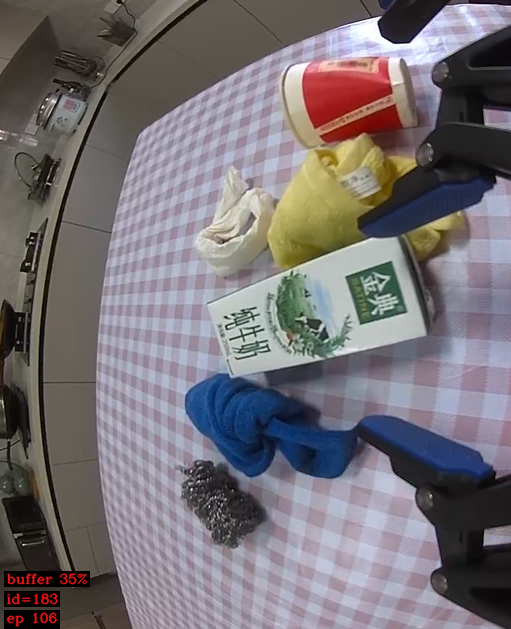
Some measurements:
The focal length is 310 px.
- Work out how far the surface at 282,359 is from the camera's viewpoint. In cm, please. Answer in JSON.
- {"result_cm": 17.7}
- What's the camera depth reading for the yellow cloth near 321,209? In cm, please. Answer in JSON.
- {"result_cm": 15.2}
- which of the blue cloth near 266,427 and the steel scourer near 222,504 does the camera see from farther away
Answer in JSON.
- {"result": "steel scourer"}
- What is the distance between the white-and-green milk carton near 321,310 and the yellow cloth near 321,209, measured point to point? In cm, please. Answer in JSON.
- {"result_cm": 5.3}
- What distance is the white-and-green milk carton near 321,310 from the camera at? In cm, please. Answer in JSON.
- {"result_cm": 15.8}
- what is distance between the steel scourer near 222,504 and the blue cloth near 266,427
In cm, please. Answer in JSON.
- {"result_cm": 8.9}
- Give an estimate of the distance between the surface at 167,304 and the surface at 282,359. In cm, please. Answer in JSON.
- {"result_cm": 18.7}
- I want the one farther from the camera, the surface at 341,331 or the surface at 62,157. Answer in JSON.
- {"result": "surface at 62,157"}
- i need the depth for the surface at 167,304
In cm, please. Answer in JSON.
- {"result_cm": 32.3}
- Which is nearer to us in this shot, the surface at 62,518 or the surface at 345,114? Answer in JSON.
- {"result": "surface at 345,114"}
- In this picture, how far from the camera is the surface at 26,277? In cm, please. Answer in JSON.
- {"result_cm": 145.0}
